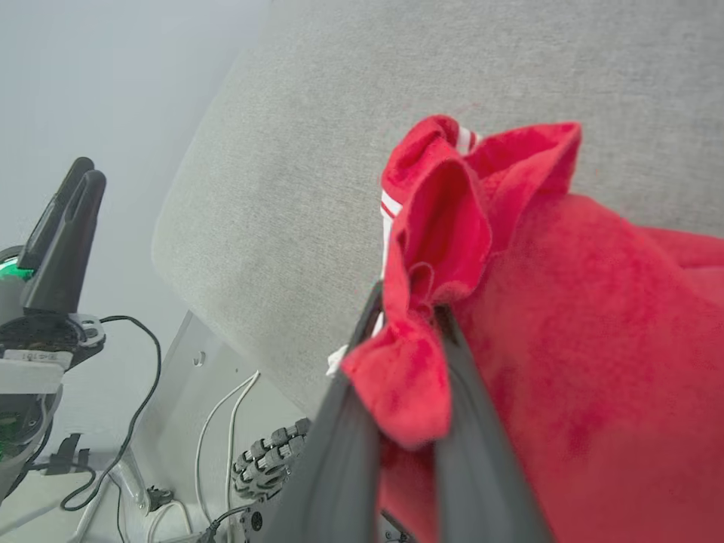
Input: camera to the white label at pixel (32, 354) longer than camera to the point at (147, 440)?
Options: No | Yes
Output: No
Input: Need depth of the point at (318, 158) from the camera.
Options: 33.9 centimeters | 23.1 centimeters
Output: 33.9 centimeters
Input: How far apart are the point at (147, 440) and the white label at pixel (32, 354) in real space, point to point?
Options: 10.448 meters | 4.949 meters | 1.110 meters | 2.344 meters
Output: 1.110 meters
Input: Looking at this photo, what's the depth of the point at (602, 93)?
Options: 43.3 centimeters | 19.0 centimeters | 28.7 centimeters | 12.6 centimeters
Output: 19.0 centimeters
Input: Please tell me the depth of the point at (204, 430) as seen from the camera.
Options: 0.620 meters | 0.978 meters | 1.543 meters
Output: 0.978 meters
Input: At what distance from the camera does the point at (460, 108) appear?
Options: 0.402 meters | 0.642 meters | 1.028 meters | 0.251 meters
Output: 0.251 meters
